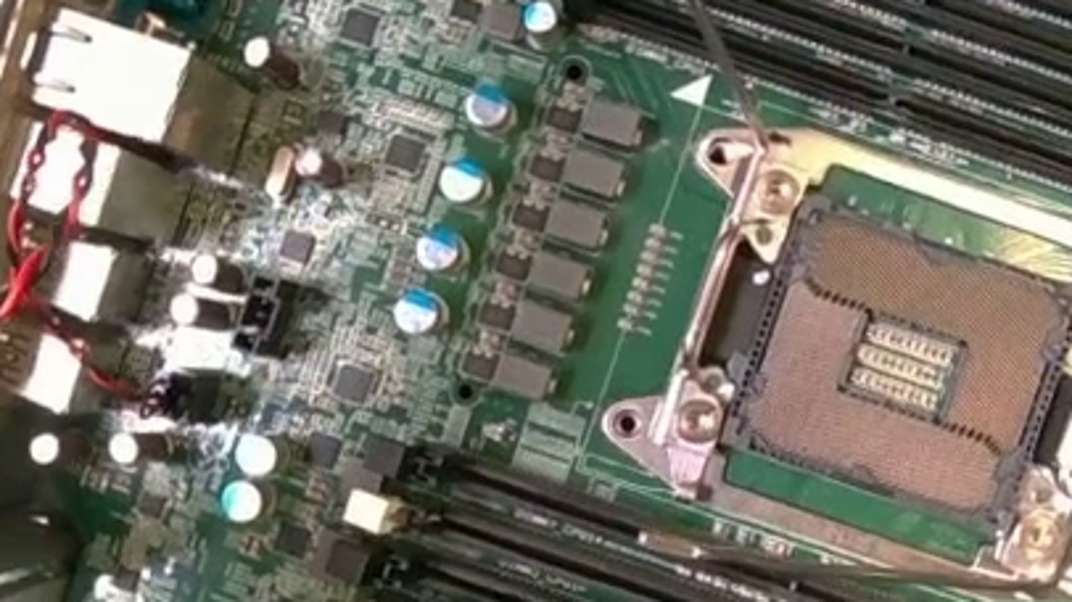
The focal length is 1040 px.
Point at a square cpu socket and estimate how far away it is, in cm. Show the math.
Position in the image: (909, 355)
Opposite edges: (763, 320), (1047, 411)
Apparent span = sqrt((1047 - 763)**2 + (411 - 320)**2) = 298 px
Physical span ~ 5.8 cm
Depth = focal length * physical span / apparent span = 1040 * 5.8 / 298 = 20.2 cm
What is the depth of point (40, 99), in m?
0.176
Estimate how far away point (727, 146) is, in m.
0.207
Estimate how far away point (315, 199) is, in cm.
20.6
